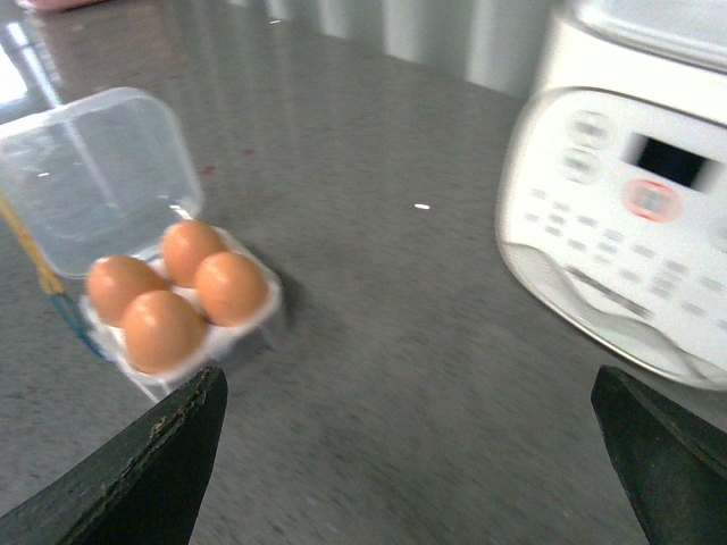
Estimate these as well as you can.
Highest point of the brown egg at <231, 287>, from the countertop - 6.1 centimetres
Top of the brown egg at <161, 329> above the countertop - 6.2 centimetres
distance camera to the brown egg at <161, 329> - 23.9 centimetres
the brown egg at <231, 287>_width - 3.8 centimetres
